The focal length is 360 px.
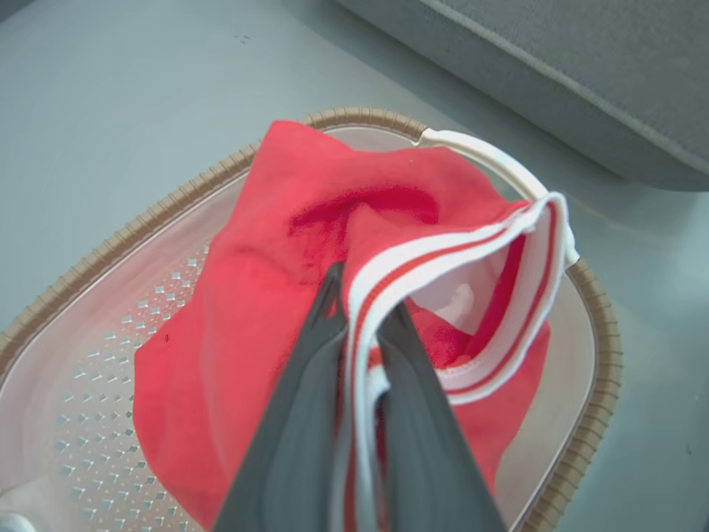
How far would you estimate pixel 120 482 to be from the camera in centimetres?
20.2

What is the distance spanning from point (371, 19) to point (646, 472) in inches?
20.45

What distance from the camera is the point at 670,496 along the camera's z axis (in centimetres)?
31.3

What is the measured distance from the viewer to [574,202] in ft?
1.342

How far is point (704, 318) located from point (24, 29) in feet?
2.947

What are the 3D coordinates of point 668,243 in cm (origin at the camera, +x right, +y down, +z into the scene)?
(35.3, -2.5, 40.0)

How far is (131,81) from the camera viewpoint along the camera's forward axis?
1.395 ft

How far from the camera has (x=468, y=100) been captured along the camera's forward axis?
0.442 metres

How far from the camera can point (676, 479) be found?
31.7 cm

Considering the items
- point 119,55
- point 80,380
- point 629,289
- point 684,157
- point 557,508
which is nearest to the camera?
point 557,508

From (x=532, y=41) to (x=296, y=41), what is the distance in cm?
30.7

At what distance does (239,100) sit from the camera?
42.7 centimetres

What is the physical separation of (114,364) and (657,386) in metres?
0.460

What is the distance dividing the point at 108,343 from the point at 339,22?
0.481 meters

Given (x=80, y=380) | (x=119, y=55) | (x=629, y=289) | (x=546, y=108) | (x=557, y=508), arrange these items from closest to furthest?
(x=557, y=508) → (x=80, y=380) → (x=546, y=108) → (x=629, y=289) → (x=119, y=55)

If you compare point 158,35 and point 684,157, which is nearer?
point 684,157

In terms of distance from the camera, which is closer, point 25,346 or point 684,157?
point 25,346

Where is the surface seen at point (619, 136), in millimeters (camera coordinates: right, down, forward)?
(225, -110, 302)

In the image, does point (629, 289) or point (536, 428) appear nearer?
point (536, 428)

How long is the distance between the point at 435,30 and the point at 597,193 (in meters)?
0.259

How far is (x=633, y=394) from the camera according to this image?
342 mm

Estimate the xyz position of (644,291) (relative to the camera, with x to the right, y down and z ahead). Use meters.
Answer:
(0.306, 0.027, 0.379)

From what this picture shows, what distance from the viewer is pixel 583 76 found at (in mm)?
284
